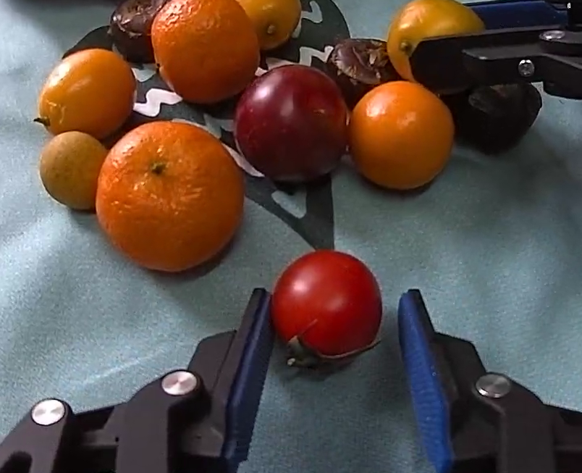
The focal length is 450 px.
Between the spot at (496, 90) and the spot at (306, 276), the lens is nearest to the spot at (306, 276).
The z-distance from the camera to the spot at (421, 266) is 14.2 centimetres.
Taking depth into account, the spot at (212, 263) and the spot at (421, 266) are 6.7 centimetres apart.
From the viewpoint of this photo, the spot at (338, 249) is 14.3 centimetres away.
